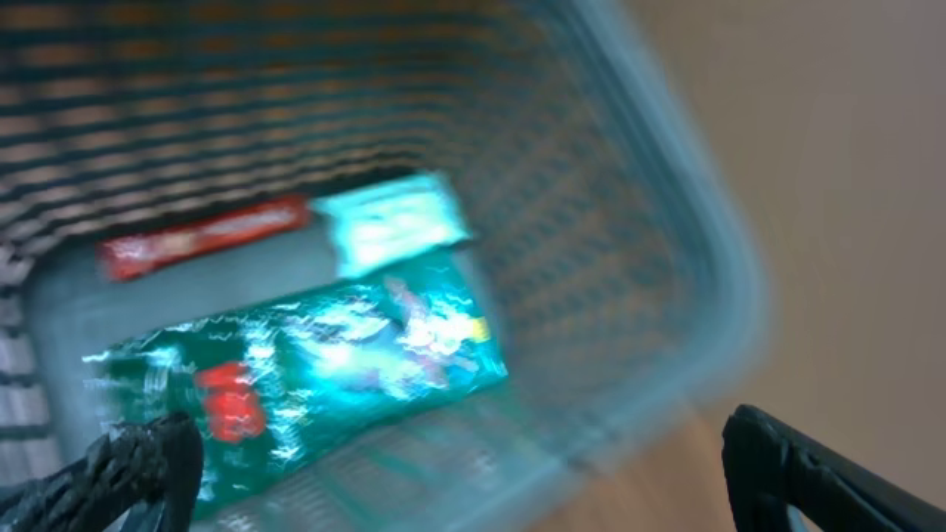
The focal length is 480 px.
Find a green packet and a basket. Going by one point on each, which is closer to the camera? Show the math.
Green packet: at (314, 364), depth ≈ 38.7 cm
Basket: at (195, 108), depth ≈ 30.1 cm
Depths: 30.1 < 38.7
Closer: basket
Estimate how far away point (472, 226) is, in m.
0.48
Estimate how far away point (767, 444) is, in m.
0.08
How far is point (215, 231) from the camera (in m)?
0.40
